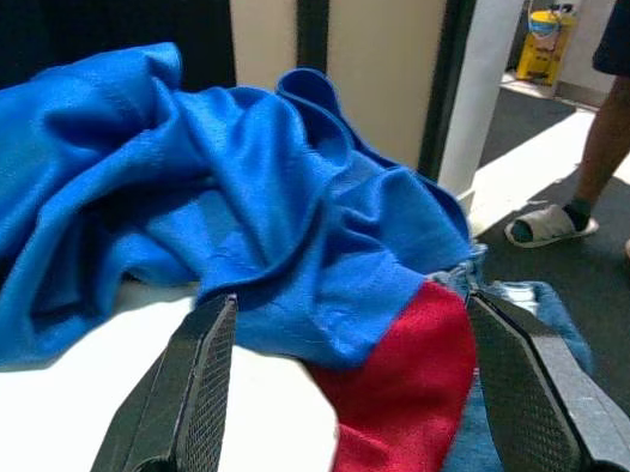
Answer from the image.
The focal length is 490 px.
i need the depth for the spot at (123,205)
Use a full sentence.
The distance between the lens and the spot at (123,205) is 15.6 cm.

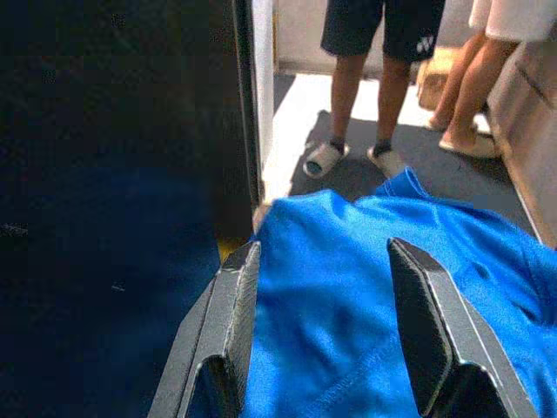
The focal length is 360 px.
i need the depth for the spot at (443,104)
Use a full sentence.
The distance between the lens and the spot at (443,104) is 153.5 cm.

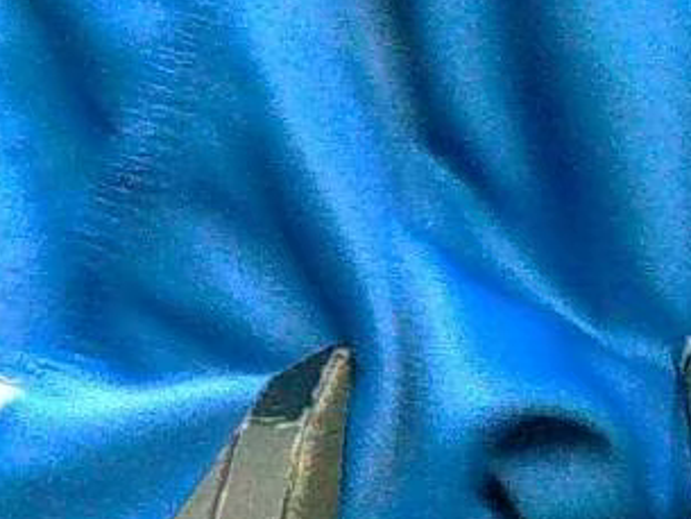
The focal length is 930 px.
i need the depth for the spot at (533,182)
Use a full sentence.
The distance between the lens and the spot at (533,182) is 11.0 cm.

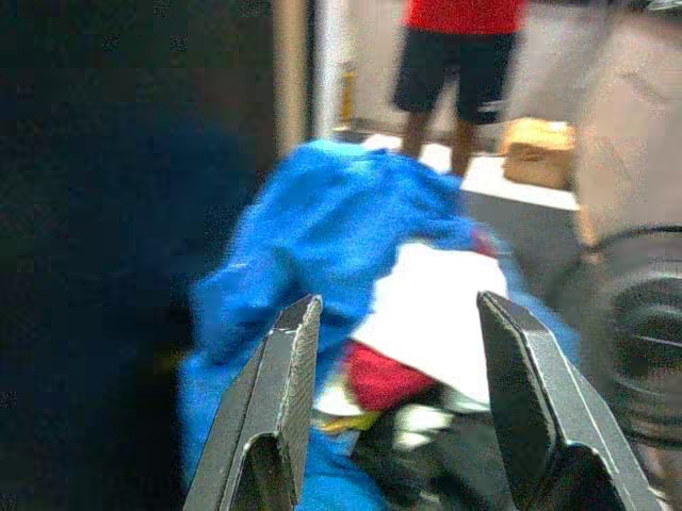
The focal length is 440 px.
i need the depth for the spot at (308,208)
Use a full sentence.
The distance between the lens and the spot at (308,208) is 38.4 cm.

